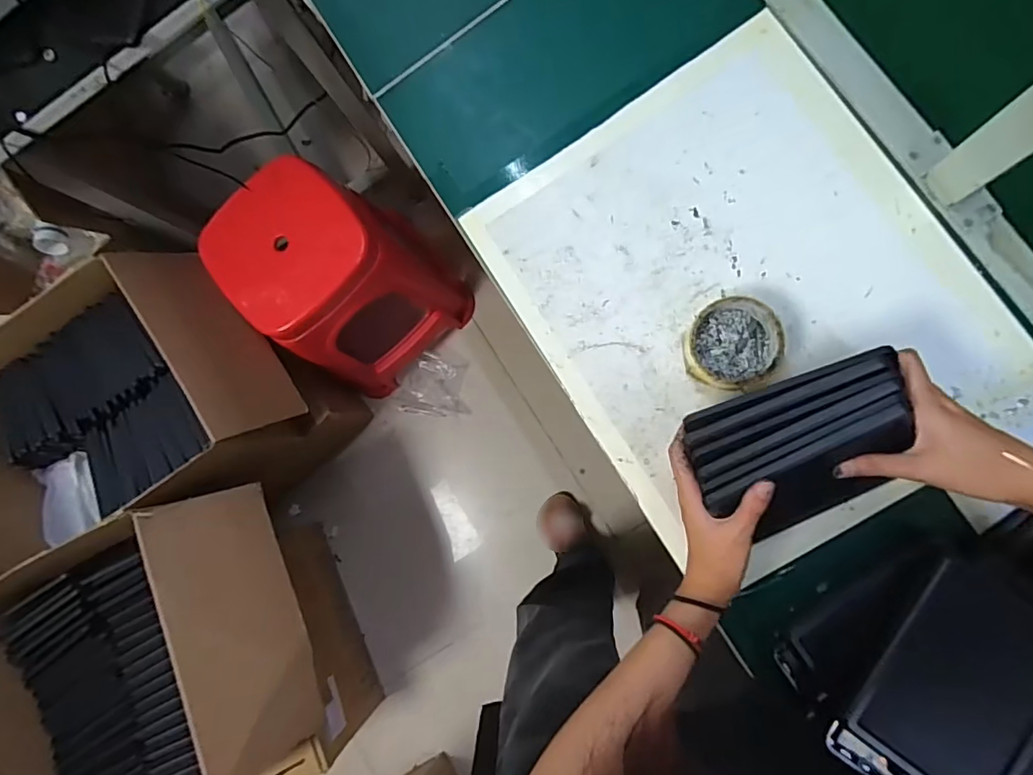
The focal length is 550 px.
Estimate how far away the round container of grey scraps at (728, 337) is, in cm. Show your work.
Opposite edges: (682, 345), (785, 345)
Real size ≈ 9.9 cm
Apparent size = 785 - 682 = 103 px
Distance from the camera = focal length × real size / apparent size = 550 × 9.9 / 103 = 52.9 cm
